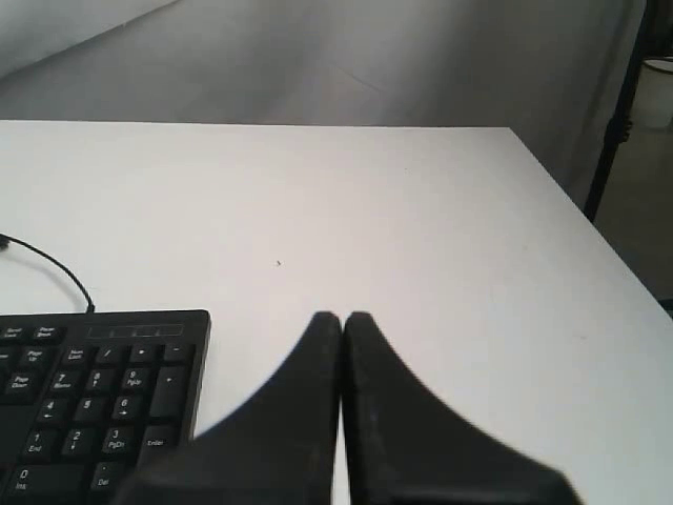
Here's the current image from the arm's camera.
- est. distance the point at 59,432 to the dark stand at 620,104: 86.8 cm.
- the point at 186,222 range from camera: 47.4 cm.
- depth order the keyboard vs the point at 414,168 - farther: The point at 414,168.
